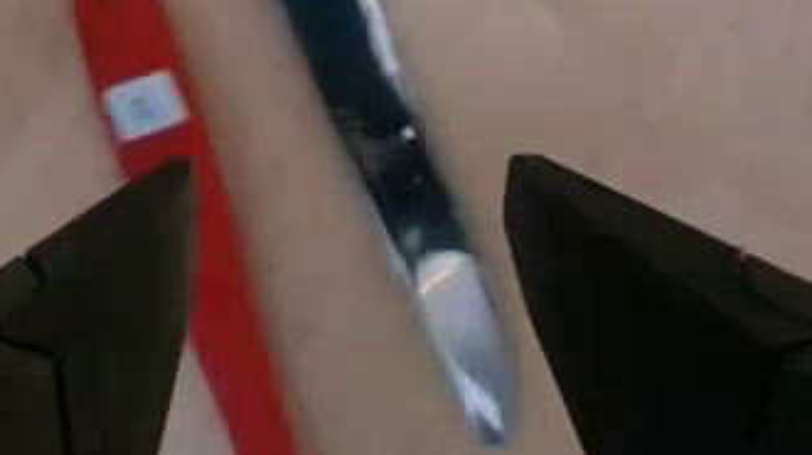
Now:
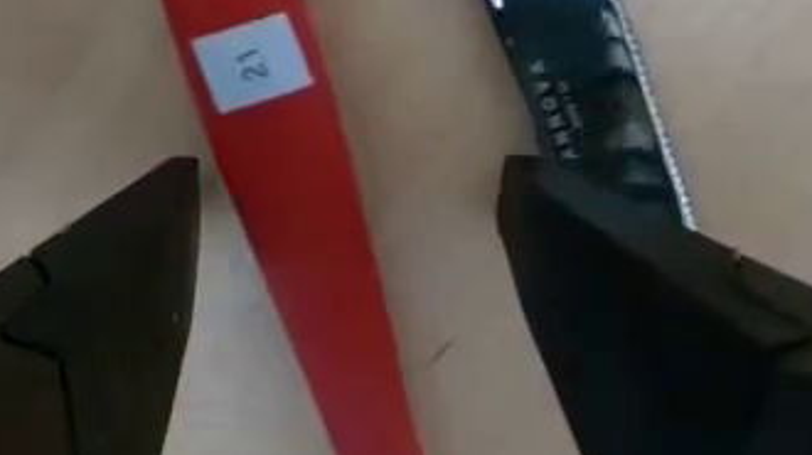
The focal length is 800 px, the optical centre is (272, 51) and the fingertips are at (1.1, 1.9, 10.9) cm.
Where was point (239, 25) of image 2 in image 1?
[136, 79]
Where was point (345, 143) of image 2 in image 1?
[214, 162]
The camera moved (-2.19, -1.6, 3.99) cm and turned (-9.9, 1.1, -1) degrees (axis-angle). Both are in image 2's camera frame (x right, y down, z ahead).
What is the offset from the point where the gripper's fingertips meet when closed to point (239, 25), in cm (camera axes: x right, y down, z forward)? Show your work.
Match in image 1: (136, 79)
Lens distortion: small
Without the rotation = (136, 79) rotated by (9.9, -1.1, 1) degrees = (120, -63)
Shift in x = 120 − 239 = -119 px
Pixels from centre = 120 − 272 = -152 px
Depth = (focal length × move right − pixels from centre × move ahead) / shift = (800 × (-2.19) − (-152) × 3.99) / (-119) = (-1752 − (-606.48)) / (-119) = -1145.52 / (-119) = 9.6 cm
Right of the camera = (x − centre x) × depth / focal length = (239 − 272) × 9.6 / 800 = -0.4 cm
Down from the camera = (y − centre y) × depth / focal length = (25 − 51) × 9.6 / 800 = -0.3 cm
Offset = (right, down, depth) − fingertips = (-0.4, -0.3, 9.6) − (1.1, 1.9, 10.9) = (-1.5, -2.2, -1.3) cm
Is that point where the fingertips would close? no
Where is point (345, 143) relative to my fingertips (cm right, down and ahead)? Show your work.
Match in image 1: (214, 162)
Lens distortion: small
Without the rotation = (214, 162) rotated by (9.9, -1.1, 1) degrees = (198, 22)
Shift in x = 198 − 345 = -147 px
Pixels from centre = 198 − 272 = -74 px
Depth = (focal length × move right − pixels from centre × move ahead) / shift = (800 × (-2.19) − (-74) × 3.99) / (-147) = (-1752 − (-295.26)) / (-147) = -1456.74 / (-147) = 9.9 cm
Right of the camera = (x − centre x) × depth / focal length = (345 − 272) × 9.9 / 800 = 0.9 cm
Down from the camera = (y − centre y) × depth / focal length = (143 − 51) × 9.9 / 800 = 1.1 cm
Offset = (right, down, depth) − fingertips = (0.9, 1.1, 9.9) − (1.1, 1.9, 10.9) = (-0.2, -0.8, -1.0) cm
Is that point where the fingertips would close? maybe
